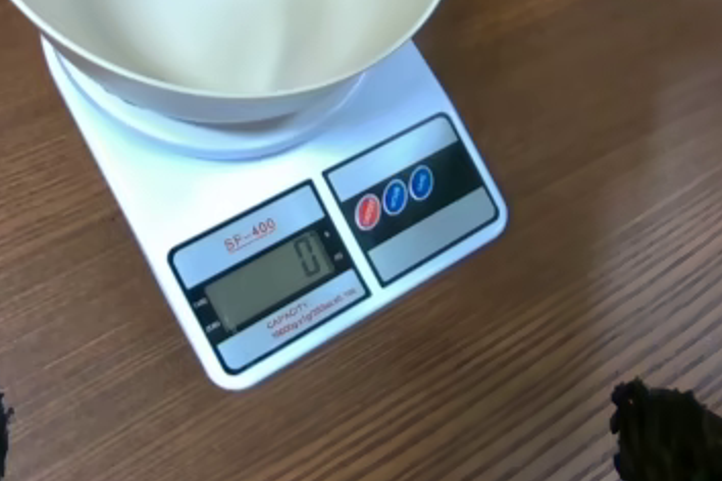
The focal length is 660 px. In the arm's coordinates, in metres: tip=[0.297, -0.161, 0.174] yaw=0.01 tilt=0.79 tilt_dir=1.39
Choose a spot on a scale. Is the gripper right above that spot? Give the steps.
Scale: pixel (300, 212)
Going straight down, the gripper lands at: (238, 406)
Offset right in the picture: about 0.021 m
Offset up in the picture: about 0.077 m
Picture right, in the arm's axes = (cos(yaw), sin(yaw)) = (cos(0.01), sin(0.01)) = (1.000, 0.010)
Picture up, in the arm's axes = (-sin(yaw), cos(yaw)) = (-0.010, 1.000)
Move = offset right * picture right + offset up * picture up = 0.021 * (1.000, 0.010) + 0.077 * (-0.010, 1.000) = (0.020, 0.077) m
Target = tip + move = (0.297, -0.161) + (0.020, 0.077) = (0.317, -0.084) m
Length of the move = sqrt(0.020^2 + 0.077^2) = 0.080 m
Lined up (within 0.02 m)? 0.080 >= 0.02, so no
